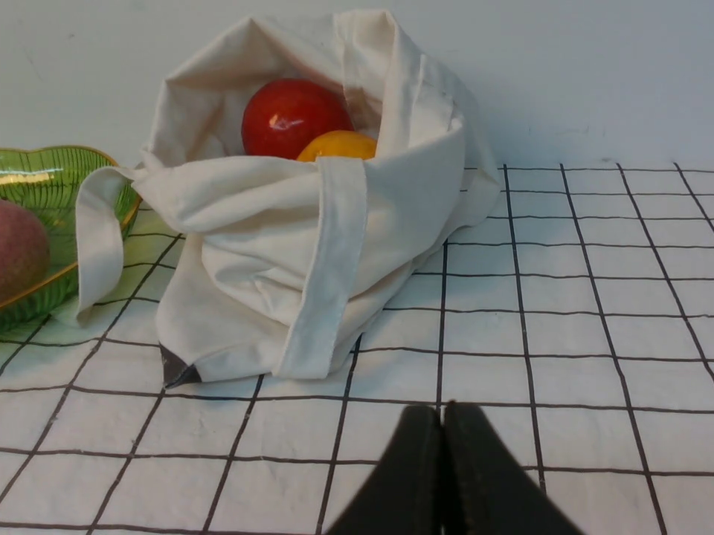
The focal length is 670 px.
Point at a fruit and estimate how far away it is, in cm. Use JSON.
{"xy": [338, 146], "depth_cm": 46.0}
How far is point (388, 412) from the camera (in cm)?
35.6
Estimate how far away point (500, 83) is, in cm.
56.7
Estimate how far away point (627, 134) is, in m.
0.60
